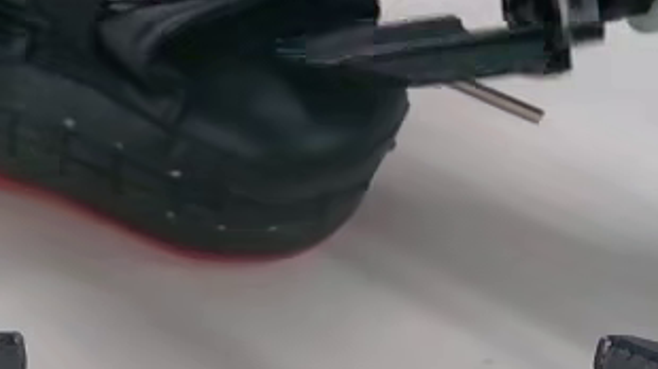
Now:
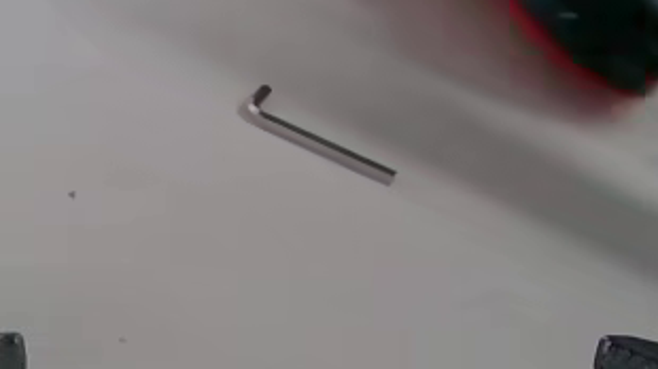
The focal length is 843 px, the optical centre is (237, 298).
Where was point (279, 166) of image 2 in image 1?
[440, 110]
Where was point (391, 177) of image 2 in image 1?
[541, 118]
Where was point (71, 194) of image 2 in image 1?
hidden
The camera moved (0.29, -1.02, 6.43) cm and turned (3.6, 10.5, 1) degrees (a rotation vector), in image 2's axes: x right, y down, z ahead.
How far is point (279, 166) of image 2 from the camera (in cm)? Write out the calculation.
In image 1: (440, 110)
Lens distortion: small
Corrected for the turn = (440, 110) rotated by (-3.6, -10.5, -1) degrees = (278, 167)
Disparity in x = 278 − 279 = -1 px, too small to triangulate
Depth by eye ≈ 30.6 cm
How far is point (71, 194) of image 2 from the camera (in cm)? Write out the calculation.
In image 1: hidden, so can't triangulate
Depth by eye ≈ 25.6 cm
